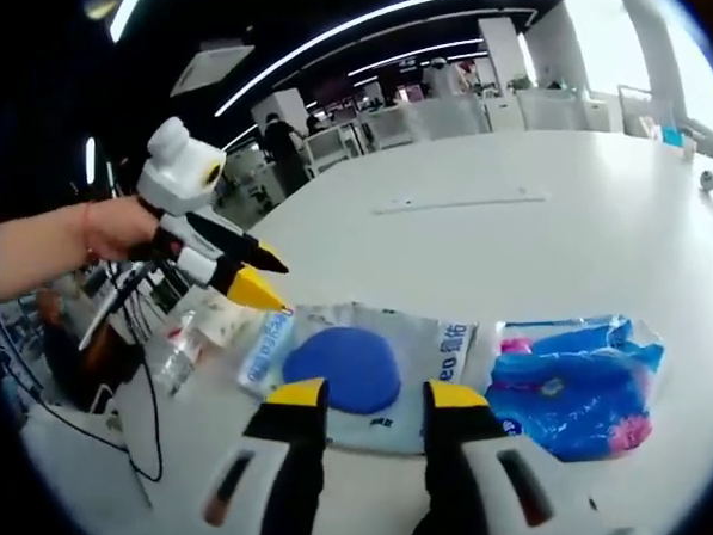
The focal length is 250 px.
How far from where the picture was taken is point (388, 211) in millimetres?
429

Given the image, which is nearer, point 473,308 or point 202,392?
point 473,308

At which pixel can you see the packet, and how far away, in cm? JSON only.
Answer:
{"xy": [342, 366], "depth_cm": 19.3}

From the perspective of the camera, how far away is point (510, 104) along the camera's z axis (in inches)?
77.75

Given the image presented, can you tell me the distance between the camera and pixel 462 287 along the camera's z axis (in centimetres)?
22.9

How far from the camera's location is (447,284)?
239 millimetres

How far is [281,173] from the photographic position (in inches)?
135.10

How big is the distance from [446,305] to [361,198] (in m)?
0.37

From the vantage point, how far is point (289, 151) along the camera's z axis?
10.576ft

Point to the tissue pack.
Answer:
(576,389)

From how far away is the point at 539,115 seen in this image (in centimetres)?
87.3

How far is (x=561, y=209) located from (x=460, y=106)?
3.960 ft

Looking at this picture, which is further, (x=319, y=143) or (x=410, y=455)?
(x=319, y=143)

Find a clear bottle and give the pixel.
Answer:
(183,348)

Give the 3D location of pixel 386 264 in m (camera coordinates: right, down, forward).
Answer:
(0.037, -0.004, 0.307)

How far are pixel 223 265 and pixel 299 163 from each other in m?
3.54

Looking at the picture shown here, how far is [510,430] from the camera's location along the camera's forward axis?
4.09 inches

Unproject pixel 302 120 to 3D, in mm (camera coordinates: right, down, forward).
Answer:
(-1315, -3490, 5111)

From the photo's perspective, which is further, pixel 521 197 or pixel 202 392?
pixel 521 197

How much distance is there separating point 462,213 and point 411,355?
0.24m
